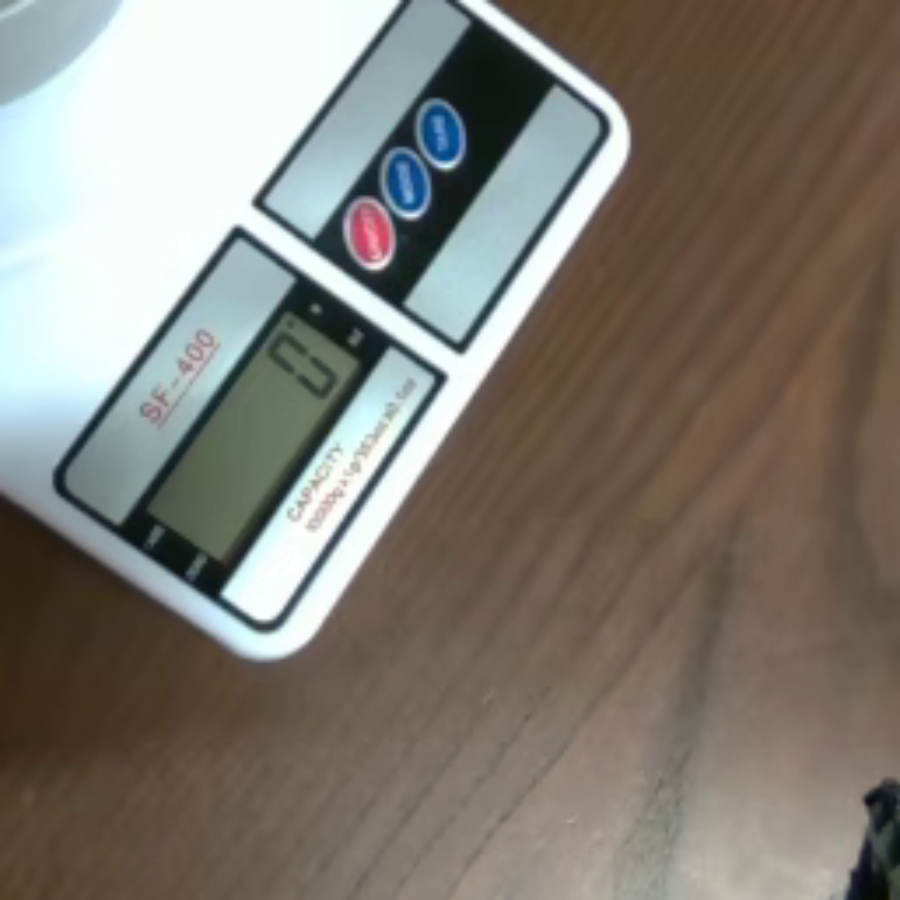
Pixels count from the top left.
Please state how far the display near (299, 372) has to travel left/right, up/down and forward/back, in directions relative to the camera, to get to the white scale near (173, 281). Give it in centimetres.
left by 2.6 cm, then up by 1.9 cm, then back by 0.3 cm
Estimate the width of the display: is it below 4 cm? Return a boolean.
true
